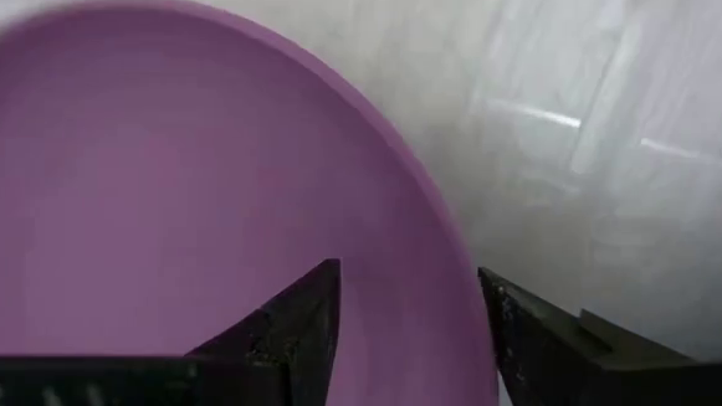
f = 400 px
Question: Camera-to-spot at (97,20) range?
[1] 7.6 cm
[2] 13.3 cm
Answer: [2]

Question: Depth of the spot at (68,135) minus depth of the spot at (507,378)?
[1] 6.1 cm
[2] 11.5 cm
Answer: [1]

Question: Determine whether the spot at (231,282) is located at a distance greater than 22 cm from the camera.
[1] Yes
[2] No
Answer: [2]

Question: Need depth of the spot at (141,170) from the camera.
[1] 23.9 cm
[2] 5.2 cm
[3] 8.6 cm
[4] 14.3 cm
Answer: [4]

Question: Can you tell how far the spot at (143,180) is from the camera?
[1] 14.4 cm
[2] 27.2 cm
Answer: [1]

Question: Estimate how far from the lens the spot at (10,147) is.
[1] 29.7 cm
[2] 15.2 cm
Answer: [2]

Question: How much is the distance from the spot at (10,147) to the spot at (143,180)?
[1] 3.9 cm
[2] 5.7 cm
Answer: [2]

